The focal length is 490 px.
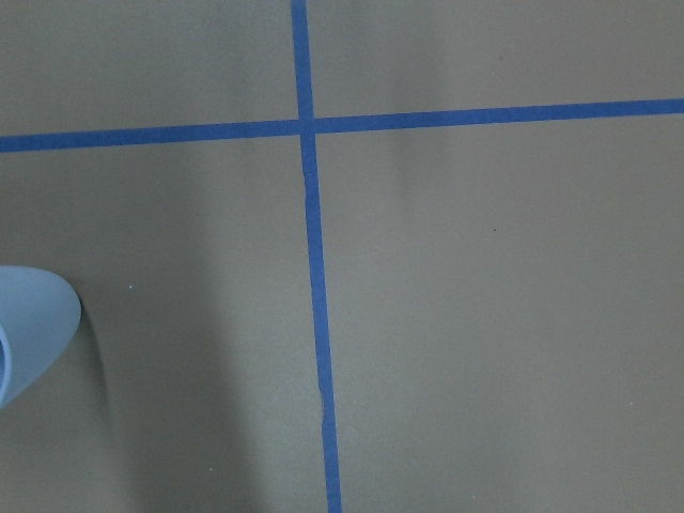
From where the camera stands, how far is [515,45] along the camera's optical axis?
330mm

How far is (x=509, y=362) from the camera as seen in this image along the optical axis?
1.172ft

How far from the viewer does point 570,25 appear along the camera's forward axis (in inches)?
13.05

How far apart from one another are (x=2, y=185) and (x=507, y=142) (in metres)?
0.33

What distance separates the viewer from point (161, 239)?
32.8 centimetres

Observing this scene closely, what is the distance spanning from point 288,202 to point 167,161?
0.270 ft

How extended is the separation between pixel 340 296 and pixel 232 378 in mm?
94

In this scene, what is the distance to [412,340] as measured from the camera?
0.35m

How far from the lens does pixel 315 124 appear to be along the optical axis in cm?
32.7

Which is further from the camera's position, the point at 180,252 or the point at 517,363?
the point at 517,363

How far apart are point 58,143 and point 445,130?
0.25 meters

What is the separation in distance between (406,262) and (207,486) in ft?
0.70

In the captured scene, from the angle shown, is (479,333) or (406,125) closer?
(406,125)

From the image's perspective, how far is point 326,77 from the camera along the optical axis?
12.73 inches

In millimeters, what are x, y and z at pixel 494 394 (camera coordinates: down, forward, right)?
(102, 359, 111)

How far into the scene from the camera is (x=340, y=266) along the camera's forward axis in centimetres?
33.9

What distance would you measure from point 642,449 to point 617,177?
20.7 centimetres

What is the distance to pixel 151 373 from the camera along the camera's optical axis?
33.8 centimetres

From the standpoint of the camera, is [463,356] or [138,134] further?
[463,356]

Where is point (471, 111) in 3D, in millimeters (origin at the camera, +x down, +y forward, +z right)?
(-97, 333, 88)

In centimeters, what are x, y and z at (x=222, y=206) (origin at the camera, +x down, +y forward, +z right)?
(-3.2, 32.8, -7.9)
